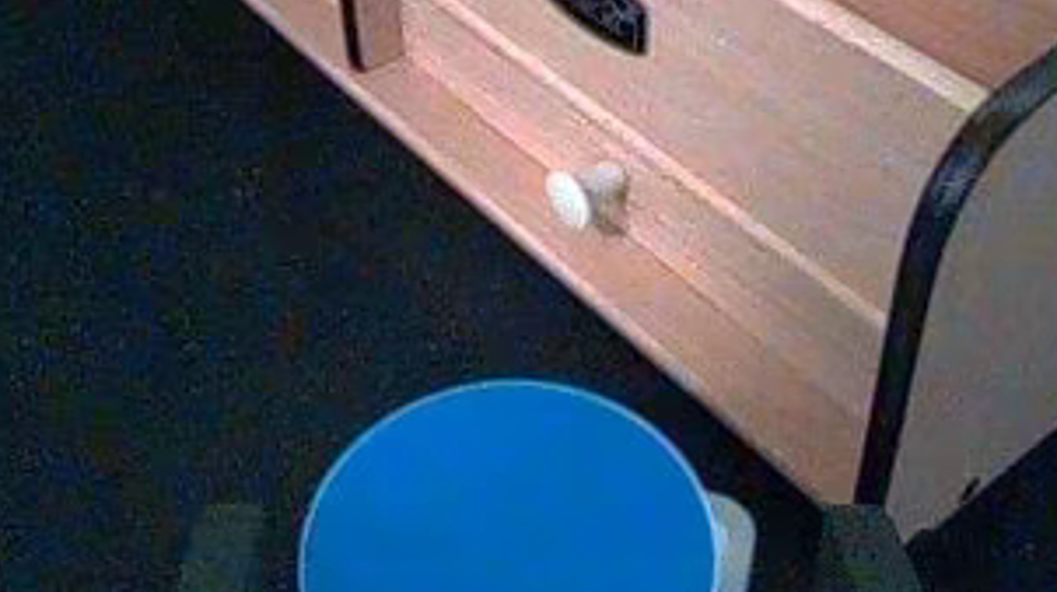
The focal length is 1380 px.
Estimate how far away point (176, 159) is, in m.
0.320
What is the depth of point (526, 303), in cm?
28.0
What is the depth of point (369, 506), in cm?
17.7
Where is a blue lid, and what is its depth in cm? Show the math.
Pixel: (505, 548)
Edges: (302, 567), (715, 567)
Apparent span = 715 - 302 = 413 px
Physical span ≈ 5.1 cm
Distance from the camera = focal length · physical span / apparent span = 1380 · 5.1 / 413 = 17.0 cm
